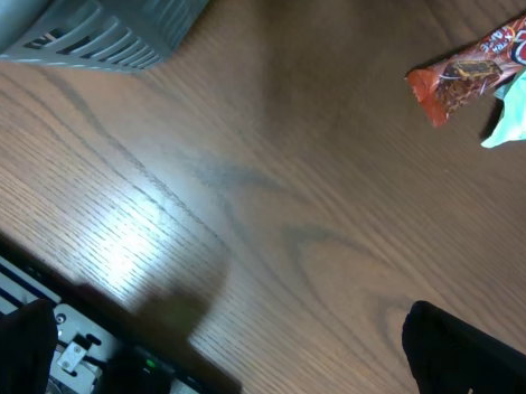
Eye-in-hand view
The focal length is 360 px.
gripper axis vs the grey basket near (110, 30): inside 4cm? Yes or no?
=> No
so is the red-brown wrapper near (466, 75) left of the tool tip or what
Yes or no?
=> No
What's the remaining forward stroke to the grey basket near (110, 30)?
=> 8.7cm
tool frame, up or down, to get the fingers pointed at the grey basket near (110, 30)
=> Up
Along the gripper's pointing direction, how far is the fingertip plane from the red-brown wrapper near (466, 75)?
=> 24.6cm
